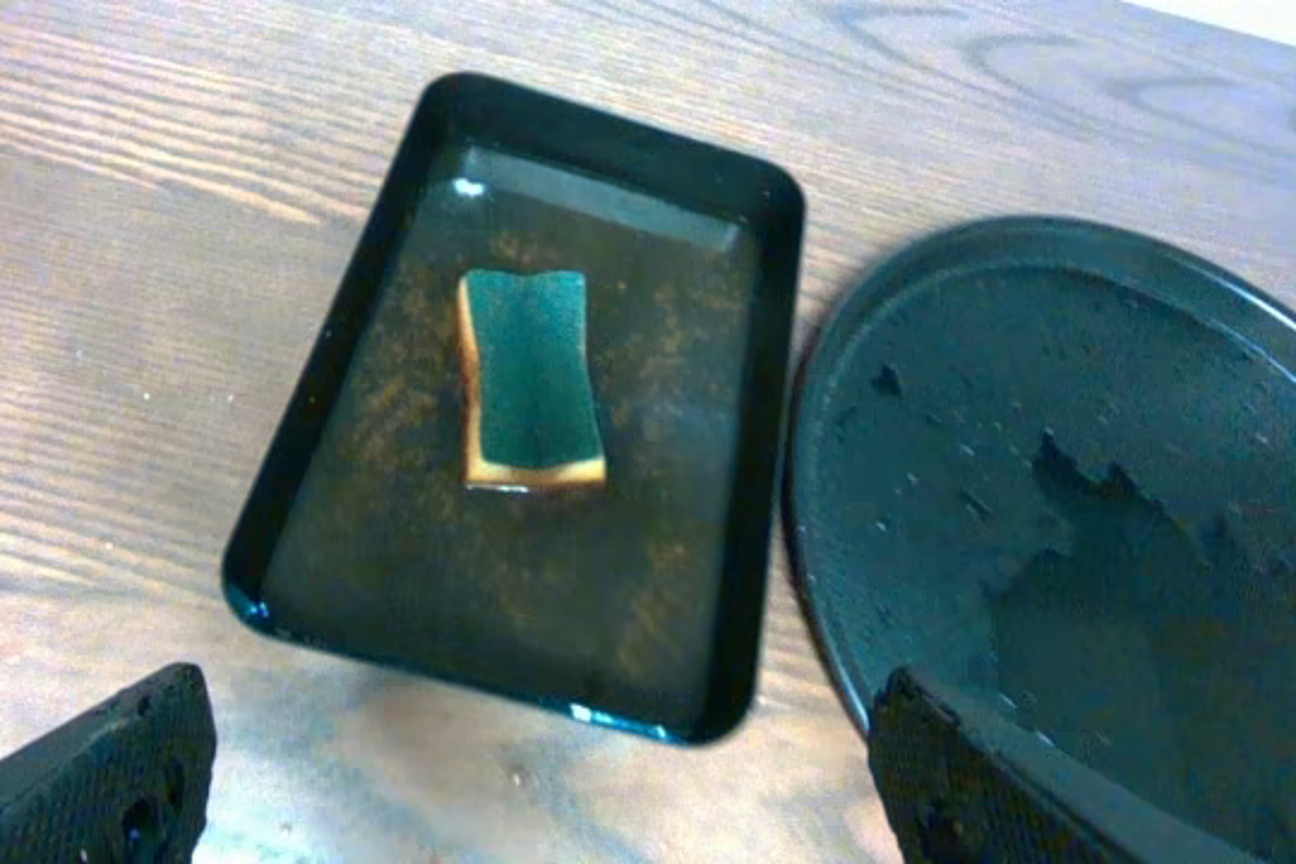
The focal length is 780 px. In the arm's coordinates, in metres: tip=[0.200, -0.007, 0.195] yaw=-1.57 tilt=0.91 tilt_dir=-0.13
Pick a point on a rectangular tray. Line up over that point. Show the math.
Rectangular tray: pixel (562, 598)
Spot straight below the gripper: (441, 770)
Gap right in the picture ≈ 0.043 m
Gap up in the picture ≈ 0.063 m
Picture right, in the arm's axes = (cos(yaw), sin(yaw)) = (cos(-1.57), sin(-1.57)) = (0.001, -1.000)
Picture up, in the arm's axes = (-sin(yaw), cos(yaw)) = (1.000, 0.001)
Move = gap right × picture right + gap up × picture up = 0.043 × (0.001, -1.000) + 0.063 × (1.000, 0.001) = (0.063, -0.043) m
Target = tip + move = (0.200, -0.007) + (0.063, -0.043) = (0.263, -0.050) m
Length of the move = √(0.063² + (-0.043)²) = 0.076 m
Lined up before the move (within 0.02 m)? 0.076 ≥ 0.02, so no
